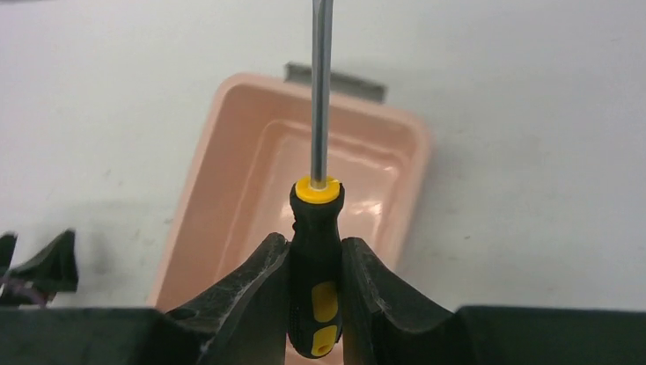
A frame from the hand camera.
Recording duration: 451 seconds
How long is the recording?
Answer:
451 seconds
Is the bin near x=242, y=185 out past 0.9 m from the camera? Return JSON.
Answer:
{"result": false}
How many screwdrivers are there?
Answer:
Just one
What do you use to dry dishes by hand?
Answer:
A dish towel
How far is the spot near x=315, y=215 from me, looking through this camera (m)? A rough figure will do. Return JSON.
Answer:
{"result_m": 0.12}
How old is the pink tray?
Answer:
I can't tell its age from the photo.
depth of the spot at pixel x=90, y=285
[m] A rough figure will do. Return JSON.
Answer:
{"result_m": 0.54}
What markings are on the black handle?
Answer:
It has yellow patches and a yellow collar.
